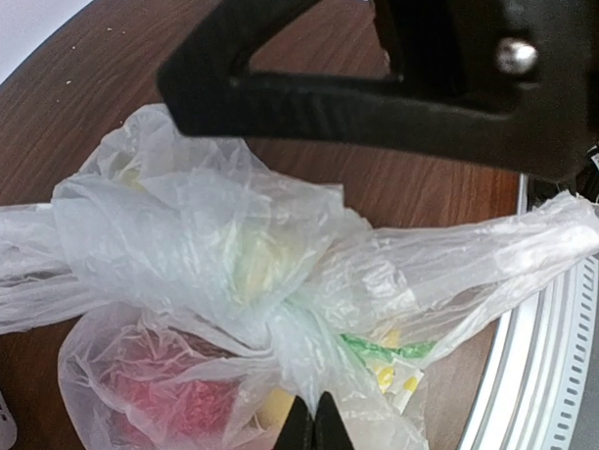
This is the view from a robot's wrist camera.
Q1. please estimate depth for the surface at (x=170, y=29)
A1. 367 millimeters

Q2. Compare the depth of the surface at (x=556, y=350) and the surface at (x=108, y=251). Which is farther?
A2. The surface at (x=556, y=350)

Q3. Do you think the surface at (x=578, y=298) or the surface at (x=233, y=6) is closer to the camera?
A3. The surface at (x=233, y=6)

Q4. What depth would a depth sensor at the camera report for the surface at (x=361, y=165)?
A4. 289 millimeters

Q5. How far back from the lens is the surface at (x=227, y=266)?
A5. 86 millimeters

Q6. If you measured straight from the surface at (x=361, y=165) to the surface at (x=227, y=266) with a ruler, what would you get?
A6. 226 millimeters

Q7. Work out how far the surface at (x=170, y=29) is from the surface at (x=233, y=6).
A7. 424 millimeters

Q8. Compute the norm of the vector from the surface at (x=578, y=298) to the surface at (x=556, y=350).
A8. 65 millimeters

